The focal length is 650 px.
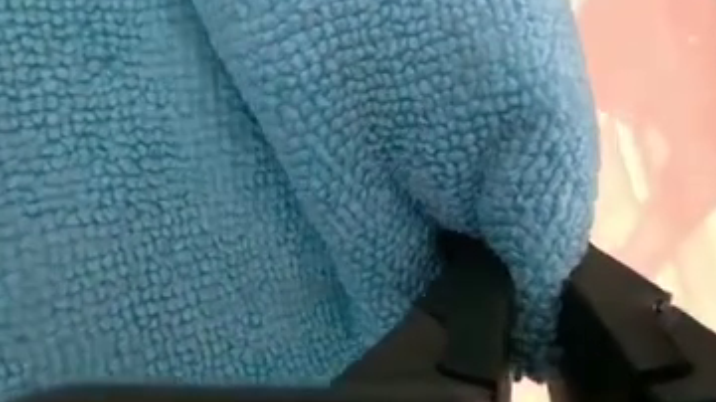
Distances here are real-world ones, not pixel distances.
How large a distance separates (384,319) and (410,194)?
0.02 m

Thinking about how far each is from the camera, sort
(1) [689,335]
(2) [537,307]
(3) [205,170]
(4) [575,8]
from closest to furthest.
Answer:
(1) [689,335] → (2) [537,307] → (3) [205,170] → (4) [575,8]

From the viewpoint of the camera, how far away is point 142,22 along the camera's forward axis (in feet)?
0.34

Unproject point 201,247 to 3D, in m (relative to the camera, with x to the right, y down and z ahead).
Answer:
(-0.024, 0.007, 0.106)

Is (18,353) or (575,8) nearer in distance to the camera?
(18,353)

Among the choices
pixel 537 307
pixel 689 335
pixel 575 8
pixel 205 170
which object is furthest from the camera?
pixel 575 8

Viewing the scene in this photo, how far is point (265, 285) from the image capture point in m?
0.11

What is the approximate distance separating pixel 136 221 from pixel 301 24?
0.125 feet

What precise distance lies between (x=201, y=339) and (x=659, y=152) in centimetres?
14.5

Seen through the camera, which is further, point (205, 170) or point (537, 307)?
point (205, 170)

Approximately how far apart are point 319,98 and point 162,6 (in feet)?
0.09

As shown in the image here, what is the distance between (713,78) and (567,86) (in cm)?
16.4

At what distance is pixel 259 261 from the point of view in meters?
0.11

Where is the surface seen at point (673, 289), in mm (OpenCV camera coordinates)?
(93, 27, 181)

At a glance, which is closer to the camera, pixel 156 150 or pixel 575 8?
pixel 156 150

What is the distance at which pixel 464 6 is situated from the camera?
9.1 cm

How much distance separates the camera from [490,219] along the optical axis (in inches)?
3.62

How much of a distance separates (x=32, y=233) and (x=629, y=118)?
0.15m

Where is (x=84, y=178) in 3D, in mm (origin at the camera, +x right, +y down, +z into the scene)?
(-38, -4, 99)

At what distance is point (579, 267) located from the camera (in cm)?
8.3

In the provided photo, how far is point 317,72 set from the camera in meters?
0.10

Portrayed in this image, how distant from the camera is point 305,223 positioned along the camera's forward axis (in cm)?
11.2

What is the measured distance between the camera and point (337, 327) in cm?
11.4
